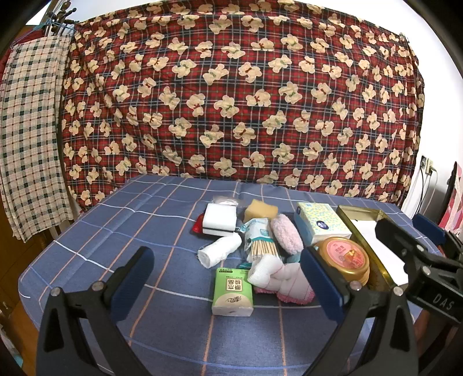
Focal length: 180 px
Tell me the coordinates of the pink puff in the camera's frame of reference, where the axes are x right, y down, z forward, in millimetres.
99, 61, 275
Identify the white cloth roll and give its position relative to the camera as x, y, z in millimetres, using the axes x right, y down, z forward.
-11, 85, 262
Measured from the camera, what are the coordinates of the green tissue pack along x right, y down, z forward? Please use millimetres.
8, 116, 198
